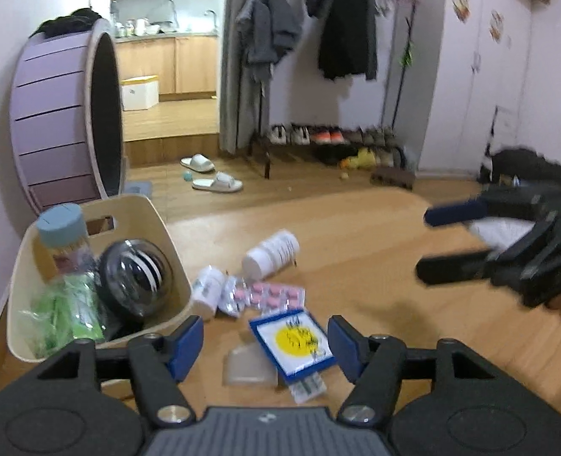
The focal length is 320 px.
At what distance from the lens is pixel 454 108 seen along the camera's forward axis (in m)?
1.855

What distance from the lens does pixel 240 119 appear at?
1.868 metres

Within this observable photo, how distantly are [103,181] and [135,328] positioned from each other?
4.489ft

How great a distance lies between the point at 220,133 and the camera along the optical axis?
1.963 metres

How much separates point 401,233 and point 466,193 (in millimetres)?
2016

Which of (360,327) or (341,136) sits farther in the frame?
(341,136)

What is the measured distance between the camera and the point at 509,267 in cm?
13.2

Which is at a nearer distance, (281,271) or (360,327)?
(360,327)

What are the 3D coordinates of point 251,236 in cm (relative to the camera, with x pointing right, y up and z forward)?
(-3.5, -1.0, 38.5)

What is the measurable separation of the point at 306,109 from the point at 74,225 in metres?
1.996

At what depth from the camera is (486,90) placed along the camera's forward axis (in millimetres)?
1838

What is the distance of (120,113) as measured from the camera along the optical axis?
139.6 cm

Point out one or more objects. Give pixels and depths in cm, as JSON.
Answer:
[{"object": "green bag", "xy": [71, 310], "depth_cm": 19.6}, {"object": "shiny dark ball", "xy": [135, 276], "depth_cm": 22.2}, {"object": "blue-lid jar", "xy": [59, 234], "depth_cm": 23.0}]

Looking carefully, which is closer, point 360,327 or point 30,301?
point 30,301

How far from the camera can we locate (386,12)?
1.577 metres

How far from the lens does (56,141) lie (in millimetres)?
746

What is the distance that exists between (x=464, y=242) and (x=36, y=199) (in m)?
1.183

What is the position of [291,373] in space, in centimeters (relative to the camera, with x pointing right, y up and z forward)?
(0.9, -10.5, 21.1)
